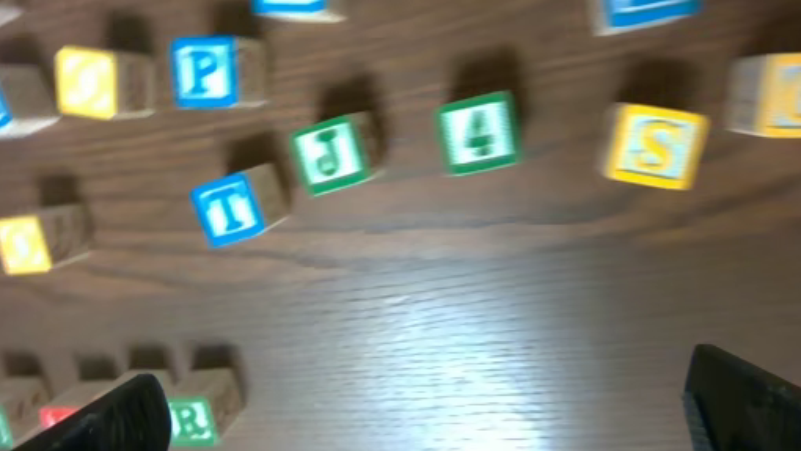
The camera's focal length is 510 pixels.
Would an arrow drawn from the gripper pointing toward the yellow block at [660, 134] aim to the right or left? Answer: right
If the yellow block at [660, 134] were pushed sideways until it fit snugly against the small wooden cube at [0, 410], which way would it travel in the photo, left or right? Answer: left
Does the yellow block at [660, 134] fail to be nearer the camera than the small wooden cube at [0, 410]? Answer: no
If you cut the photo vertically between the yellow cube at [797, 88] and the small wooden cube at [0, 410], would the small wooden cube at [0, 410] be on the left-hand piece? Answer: yes
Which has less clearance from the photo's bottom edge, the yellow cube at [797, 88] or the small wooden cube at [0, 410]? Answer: the small wooden cube
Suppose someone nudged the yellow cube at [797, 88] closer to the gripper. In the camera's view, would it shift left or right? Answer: left
